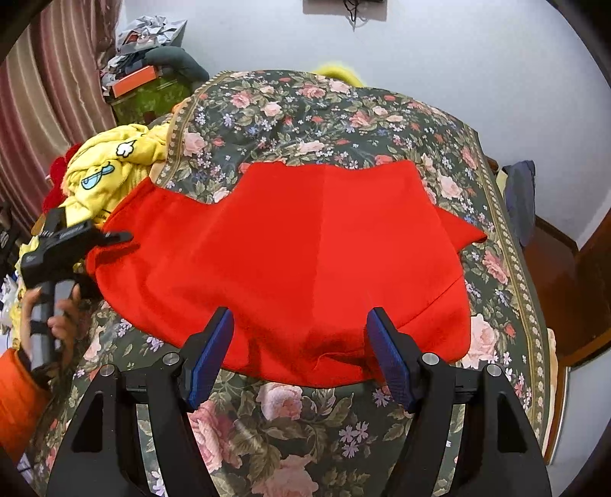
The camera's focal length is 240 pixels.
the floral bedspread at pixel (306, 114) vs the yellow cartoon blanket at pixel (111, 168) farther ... The floral bedspread.
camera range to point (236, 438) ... 12.1 centimetres.
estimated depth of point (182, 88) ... 114.4 centimetres.
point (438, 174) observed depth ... 33.5 centimetres.
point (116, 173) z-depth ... 33.0 centimetres.
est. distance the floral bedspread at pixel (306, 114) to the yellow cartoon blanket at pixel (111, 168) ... 40.7 centimetres.
